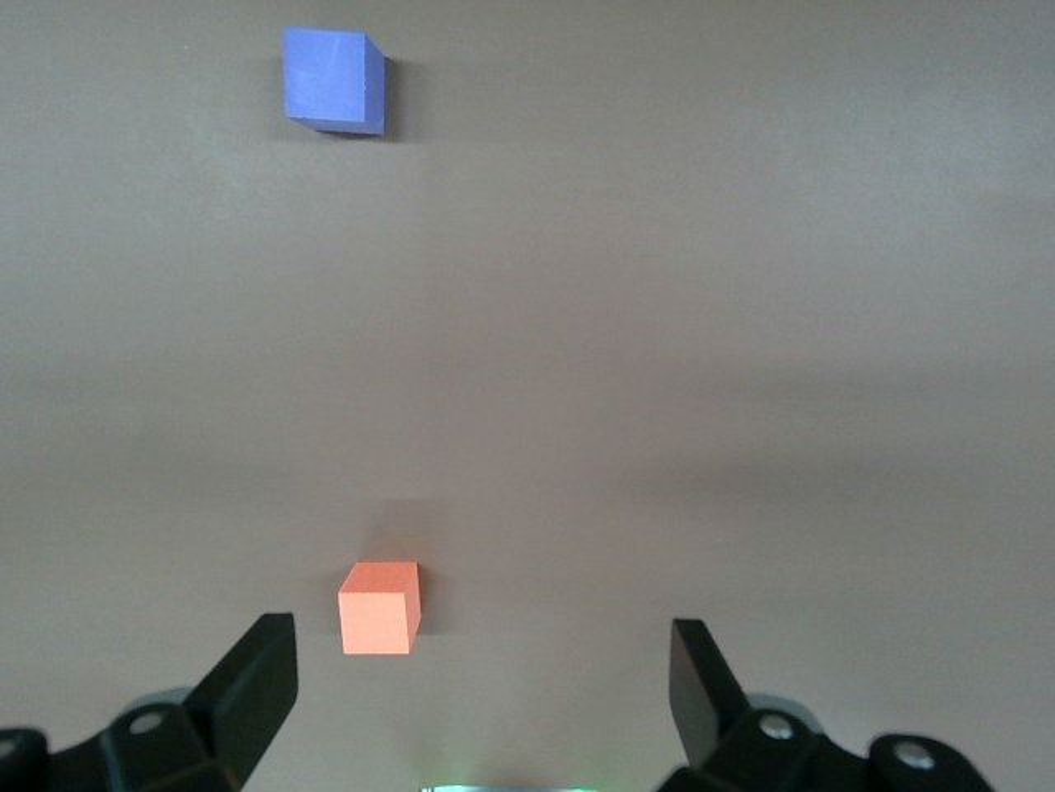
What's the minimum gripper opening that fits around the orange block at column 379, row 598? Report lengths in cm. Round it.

It's about 7 cm across.

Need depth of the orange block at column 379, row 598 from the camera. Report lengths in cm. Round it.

57 cm from the camera.

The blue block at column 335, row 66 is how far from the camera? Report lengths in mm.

Estimated at 458 mm.

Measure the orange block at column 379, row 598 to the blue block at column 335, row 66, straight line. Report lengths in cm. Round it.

About 43 cm, straight-line.

